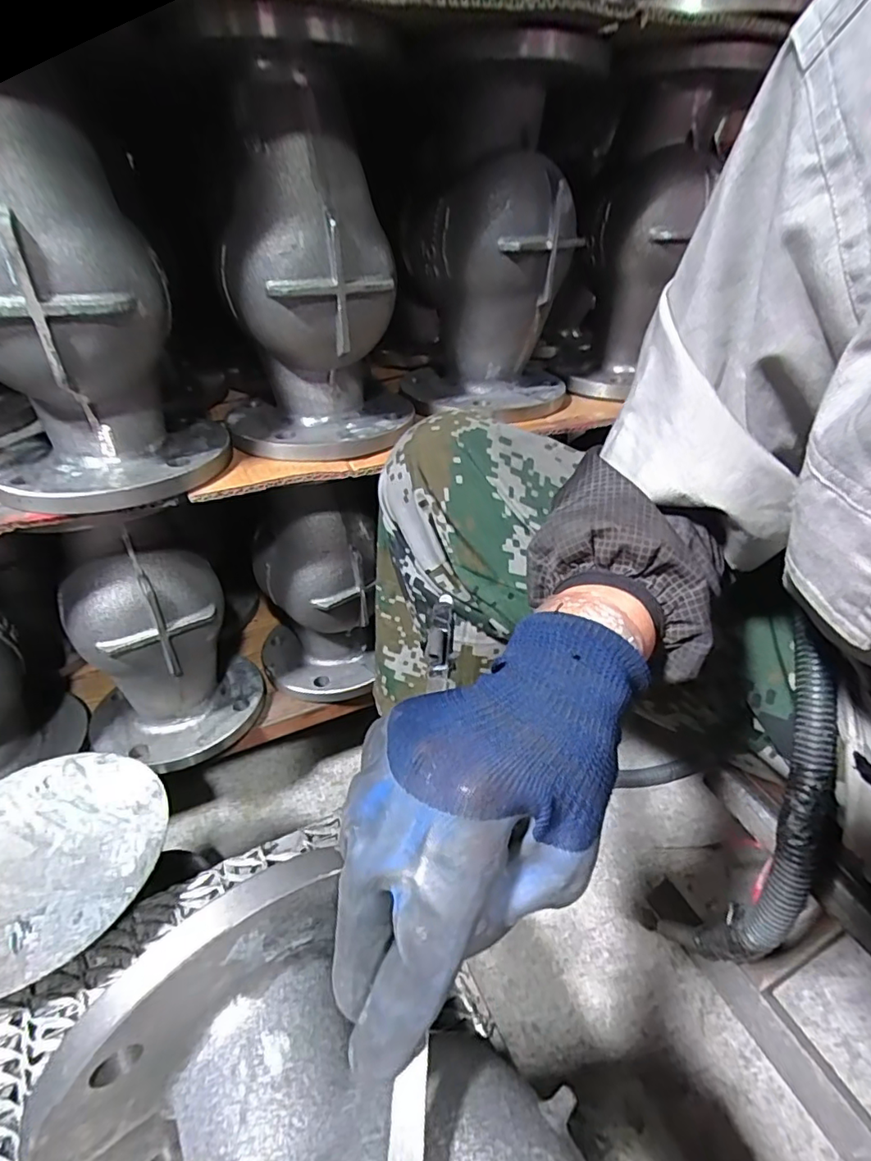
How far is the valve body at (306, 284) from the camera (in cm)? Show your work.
Edge pixels: (306, 57), (322, 462)
Physical size: about 32.9 cm
Apparent size = sqrt((322 - 306)^2 + (462 - 57)^2) = 405 px
Focal length: about 550 px
Depth = focal length * physical size / apparent size = 550 * 32.9 / 405 = 44.7 cm
